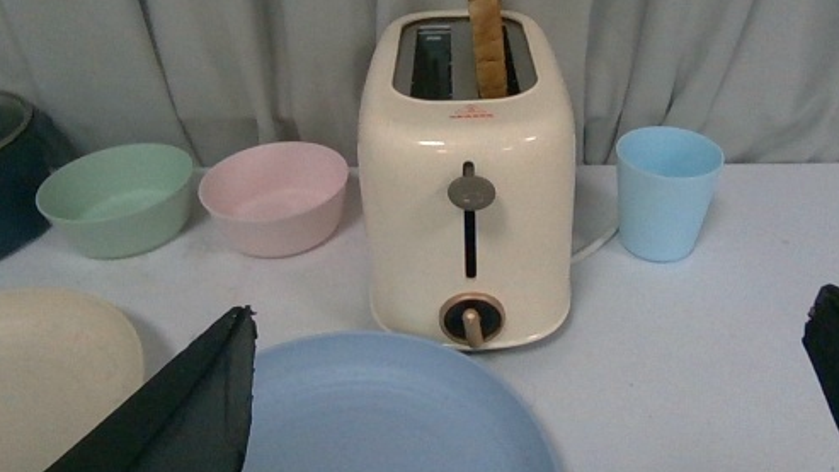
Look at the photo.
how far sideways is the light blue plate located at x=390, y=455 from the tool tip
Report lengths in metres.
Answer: Left 0.040m.
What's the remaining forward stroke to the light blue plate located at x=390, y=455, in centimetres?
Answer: 16.5cm.
